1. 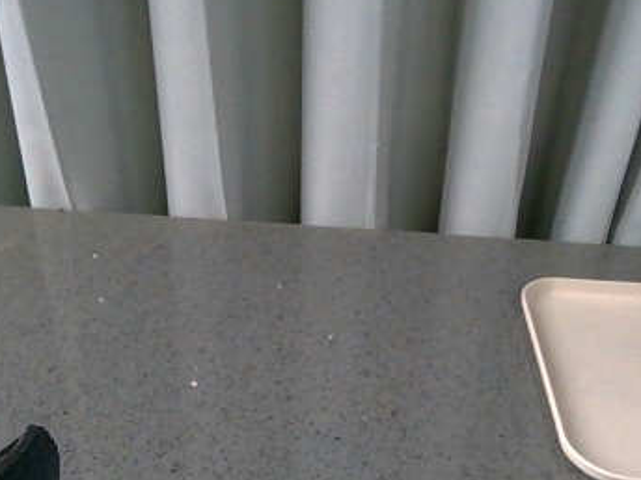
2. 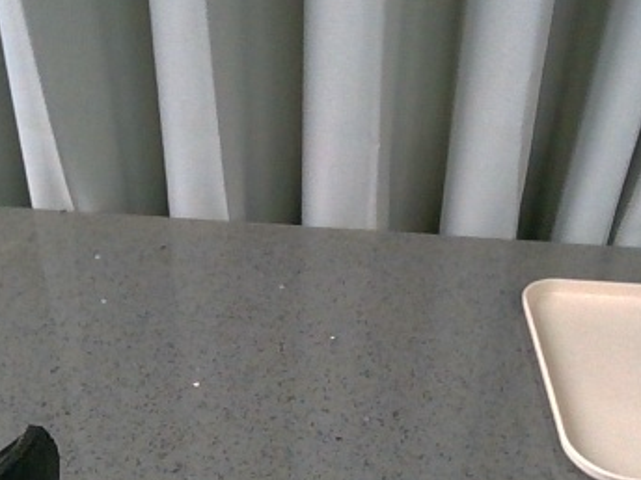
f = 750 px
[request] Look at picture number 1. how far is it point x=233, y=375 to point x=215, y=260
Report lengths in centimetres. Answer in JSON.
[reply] {"estimate_cm": 16.4}
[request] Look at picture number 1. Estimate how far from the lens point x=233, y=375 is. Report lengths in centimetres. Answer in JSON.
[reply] {"estimate_cm": 49.6}
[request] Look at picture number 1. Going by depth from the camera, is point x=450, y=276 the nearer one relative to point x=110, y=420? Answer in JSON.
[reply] {"estimate": false}
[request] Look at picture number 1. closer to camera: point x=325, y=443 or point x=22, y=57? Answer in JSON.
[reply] {"estimate": "point x=325, y=443"}
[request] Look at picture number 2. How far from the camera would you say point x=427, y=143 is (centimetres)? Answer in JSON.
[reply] {"estimate_cm": 69.3}
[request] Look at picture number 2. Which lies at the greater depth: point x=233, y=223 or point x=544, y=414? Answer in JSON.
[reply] {"estimate": "point x=233, y=223"}
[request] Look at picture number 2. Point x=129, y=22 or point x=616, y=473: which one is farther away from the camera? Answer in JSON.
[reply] {"estimate": "point x=129, y=22"}
